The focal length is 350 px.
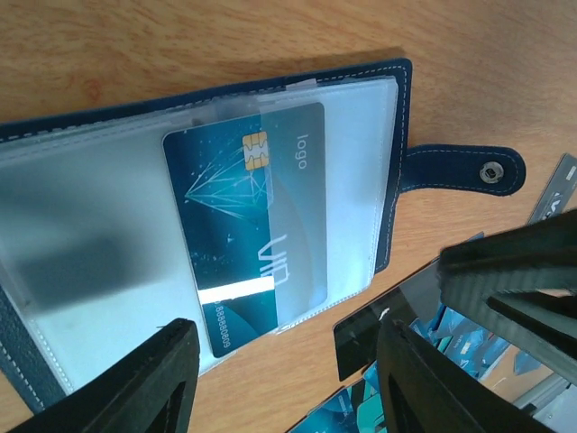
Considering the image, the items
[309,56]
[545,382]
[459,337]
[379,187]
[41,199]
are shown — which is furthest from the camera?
[545,382]

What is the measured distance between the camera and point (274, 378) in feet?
0.592

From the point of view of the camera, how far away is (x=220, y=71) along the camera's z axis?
10.4cm

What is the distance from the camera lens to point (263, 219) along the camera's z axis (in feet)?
0.391

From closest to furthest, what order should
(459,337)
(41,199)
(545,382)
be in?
(41,199), (459,337), (545,382)

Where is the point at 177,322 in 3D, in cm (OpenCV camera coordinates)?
(-2.8, 2.8, 8.9)

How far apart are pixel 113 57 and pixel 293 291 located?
10.0 centimetres

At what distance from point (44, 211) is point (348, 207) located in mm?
100

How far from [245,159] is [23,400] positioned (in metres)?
0.105

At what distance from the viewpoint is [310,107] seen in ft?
0.369

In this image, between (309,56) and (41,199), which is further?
(309,56)

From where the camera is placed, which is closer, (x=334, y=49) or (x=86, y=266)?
(x=86, y=266)

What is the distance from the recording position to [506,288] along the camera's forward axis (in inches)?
4.79

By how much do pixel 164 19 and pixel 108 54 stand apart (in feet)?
0.056

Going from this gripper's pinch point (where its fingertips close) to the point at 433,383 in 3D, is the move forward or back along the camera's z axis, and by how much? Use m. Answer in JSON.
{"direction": "back", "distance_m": 0.030}

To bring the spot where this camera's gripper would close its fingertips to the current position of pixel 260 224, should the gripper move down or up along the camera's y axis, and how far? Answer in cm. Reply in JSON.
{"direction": "up", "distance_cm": 3.0}

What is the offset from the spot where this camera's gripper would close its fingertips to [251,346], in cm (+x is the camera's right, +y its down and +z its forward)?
(-1.6, 2.7, 6.5)

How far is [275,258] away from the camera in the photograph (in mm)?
129

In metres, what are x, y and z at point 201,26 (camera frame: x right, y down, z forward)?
(-0.023, -0.052, 0.097)

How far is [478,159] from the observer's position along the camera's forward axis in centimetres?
15.1

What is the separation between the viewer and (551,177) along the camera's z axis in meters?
0.260

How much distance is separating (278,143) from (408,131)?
76mm

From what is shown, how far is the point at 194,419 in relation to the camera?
0.161m

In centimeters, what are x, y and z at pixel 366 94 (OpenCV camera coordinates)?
(2.8, -4.2, 12.3)

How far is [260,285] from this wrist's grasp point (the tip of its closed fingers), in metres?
0.037

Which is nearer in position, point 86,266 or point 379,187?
point 86,266

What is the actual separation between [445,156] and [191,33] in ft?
0.386
